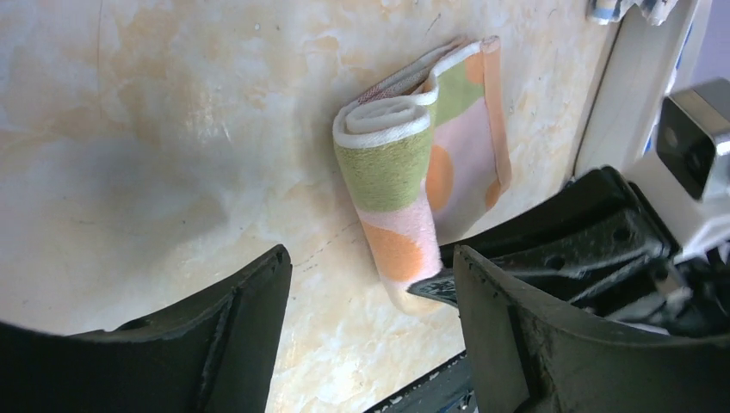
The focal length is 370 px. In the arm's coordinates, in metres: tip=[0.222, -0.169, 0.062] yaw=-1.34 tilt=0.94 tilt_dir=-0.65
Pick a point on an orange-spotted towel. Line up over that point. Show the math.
Orange-spotted towel: at (422, 151)
Where the gripper would land: (293, 220)
Gap right in the picture ≈ 0.037 m
Gap up in the picture ≈ 0.036 m
Picture right, in the arm's axes = (cos(yaw), sin(yaw)) = (cos(-1.34), sin(-1.34)) = (0.229, -0.973)
Picture up, in the arm's axes = (-sin(yaw), cos(yaw)) = (0.973, 0.229)
Move = gap right × picture right + gap up × picture up = 0.037 × (0.229, -0.973) + 0.036 × (0.973, 0.229) = (0.044, -0.028) m
New position = tip + move = (0.222, -0.169) + (0.044, -0.028) = (0.266, -0.197) m
Distance to move = √(0.044² + (-0.028)²) = 0.052 m
Lined up to begin with (within 0.02 m)? 0.052 ≥ 0.02, so no
